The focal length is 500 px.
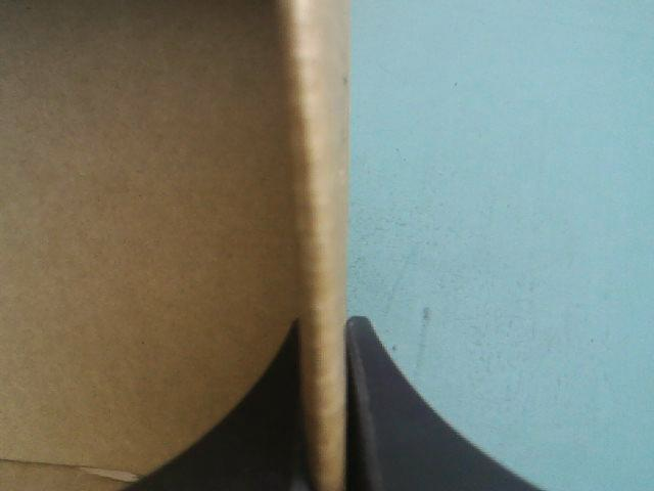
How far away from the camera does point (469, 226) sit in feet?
1.408

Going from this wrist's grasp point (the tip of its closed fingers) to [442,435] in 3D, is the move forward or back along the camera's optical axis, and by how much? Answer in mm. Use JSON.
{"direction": "back", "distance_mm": 48}

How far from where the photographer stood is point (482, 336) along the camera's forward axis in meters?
0.403

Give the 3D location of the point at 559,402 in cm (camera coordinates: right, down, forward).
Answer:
(17.8, 13.8, 38.9)

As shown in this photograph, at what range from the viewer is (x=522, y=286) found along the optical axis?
41.5cm

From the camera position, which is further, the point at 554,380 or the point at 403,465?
the point at 554,380

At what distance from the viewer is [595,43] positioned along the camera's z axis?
0.479 meters

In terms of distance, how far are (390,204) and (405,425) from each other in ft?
1.192

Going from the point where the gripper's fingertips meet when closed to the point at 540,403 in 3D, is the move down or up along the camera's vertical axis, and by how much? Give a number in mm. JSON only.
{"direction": "down", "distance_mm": 107}

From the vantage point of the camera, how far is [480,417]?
0.386 m

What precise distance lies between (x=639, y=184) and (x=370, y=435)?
45.6cm

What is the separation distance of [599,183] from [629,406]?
0.595ft

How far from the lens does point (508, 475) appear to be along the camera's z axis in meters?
0.062

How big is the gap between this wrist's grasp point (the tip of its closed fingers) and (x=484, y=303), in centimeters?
31.7

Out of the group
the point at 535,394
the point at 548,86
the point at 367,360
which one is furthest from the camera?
the point at 548,86

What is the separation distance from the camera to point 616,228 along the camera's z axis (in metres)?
0.429

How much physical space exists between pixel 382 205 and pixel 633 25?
0.303 metres

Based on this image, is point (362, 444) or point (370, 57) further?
point (370, 57)

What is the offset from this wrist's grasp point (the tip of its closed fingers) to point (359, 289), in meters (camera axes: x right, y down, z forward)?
(0.026, 0.024, 0.290)

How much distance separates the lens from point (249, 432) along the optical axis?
73 millimetres

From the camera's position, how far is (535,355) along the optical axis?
1.309ft

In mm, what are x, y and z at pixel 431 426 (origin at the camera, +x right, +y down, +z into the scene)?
(16, 31, 77)

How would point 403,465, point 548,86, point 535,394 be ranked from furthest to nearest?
point 548,86, point 535,394, point 403,465

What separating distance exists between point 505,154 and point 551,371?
0.603 feet

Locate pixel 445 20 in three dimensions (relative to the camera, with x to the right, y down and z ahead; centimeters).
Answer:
(11.4, -19.2, 48.5)

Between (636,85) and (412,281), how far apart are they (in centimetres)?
28.0

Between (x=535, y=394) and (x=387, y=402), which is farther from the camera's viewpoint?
(x=535, y=394)
